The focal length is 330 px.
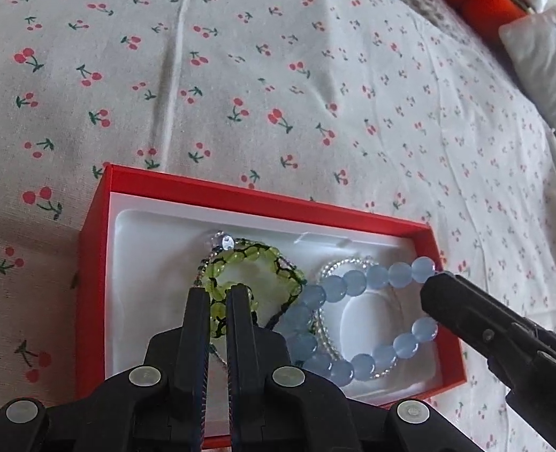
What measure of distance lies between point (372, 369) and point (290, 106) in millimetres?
176

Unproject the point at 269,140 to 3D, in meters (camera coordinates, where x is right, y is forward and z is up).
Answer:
(-0.005, 0.241, 0.053)

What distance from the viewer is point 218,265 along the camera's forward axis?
0.152 m

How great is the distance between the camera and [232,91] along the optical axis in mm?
238

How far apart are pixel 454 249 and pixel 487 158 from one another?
0.669ft

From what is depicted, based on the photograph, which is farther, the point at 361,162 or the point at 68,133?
the point at 361,162

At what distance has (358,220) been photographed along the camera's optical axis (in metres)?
0.191

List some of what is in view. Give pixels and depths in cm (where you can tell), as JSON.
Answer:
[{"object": "green bead bracelet", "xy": [249, 253]}, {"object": "blue bead bracelet", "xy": [356, 285]}, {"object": "clear bead strand", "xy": [335, 267]}, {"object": "red jewelry box", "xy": [99, 237], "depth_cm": 11.9}]

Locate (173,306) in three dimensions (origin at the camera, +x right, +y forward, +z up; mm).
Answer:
(-37, 137, -29)

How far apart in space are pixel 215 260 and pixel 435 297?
9.3 centimetres

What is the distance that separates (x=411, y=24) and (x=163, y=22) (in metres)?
0.334

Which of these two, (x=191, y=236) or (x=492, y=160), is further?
(x=492, y=160)

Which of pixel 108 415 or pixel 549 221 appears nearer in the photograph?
pixel 108 415

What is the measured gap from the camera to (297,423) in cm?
7.3

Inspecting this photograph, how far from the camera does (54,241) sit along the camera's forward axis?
15.0cm

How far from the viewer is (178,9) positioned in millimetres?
253

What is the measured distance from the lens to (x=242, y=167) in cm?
22.5

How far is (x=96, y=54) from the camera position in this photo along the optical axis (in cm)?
19.6
